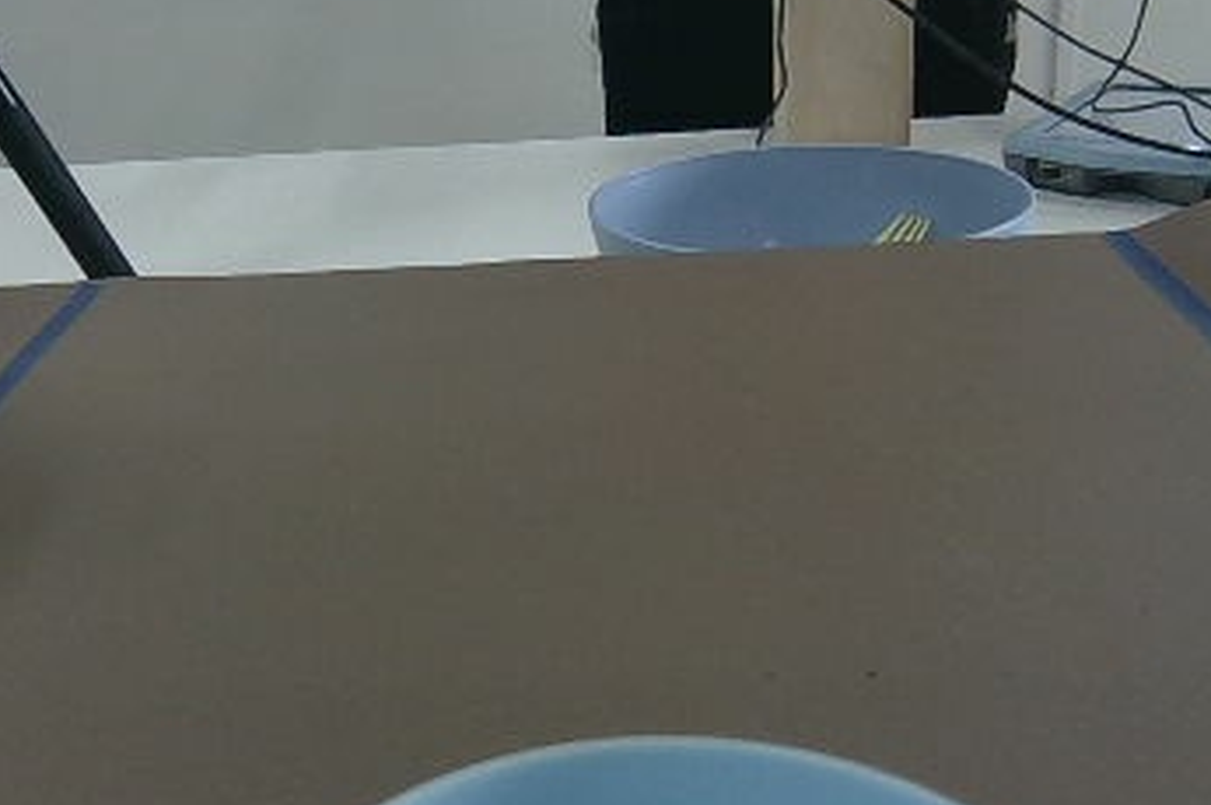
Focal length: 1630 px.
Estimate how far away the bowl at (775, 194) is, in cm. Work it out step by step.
Actual size ≈ 19.7 cm
Edges: (589, 206), (1026, 188)
Size in pixels = √((1026 - 589)² + (206 - 188)²) = 437 px
Depth = focal length · actual size / size in pixels = 1630 · 19.7 / 437 = 73.5 cm
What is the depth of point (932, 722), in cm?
33.0
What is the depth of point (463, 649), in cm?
36.9
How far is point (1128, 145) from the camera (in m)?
1.040
